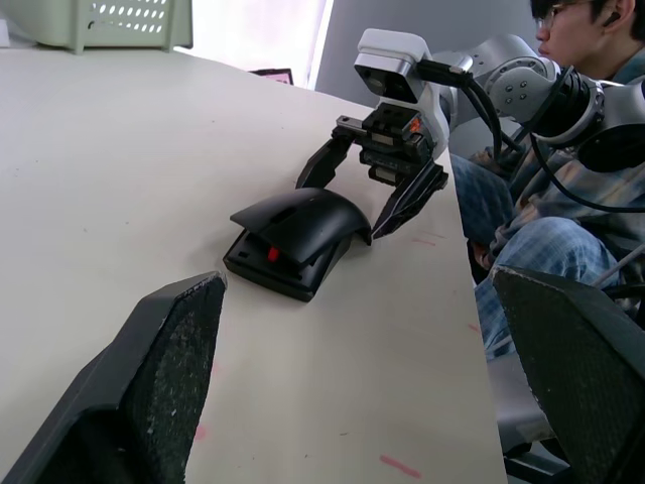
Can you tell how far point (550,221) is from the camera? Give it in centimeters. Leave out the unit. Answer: 82.4
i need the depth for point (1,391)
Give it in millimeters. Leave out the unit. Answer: 137
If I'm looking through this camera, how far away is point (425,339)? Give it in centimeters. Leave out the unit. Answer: 21.6
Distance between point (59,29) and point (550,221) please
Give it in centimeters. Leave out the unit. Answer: 92.8
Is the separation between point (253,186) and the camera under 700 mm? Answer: Yes
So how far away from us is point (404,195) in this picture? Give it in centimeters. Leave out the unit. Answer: 28.5
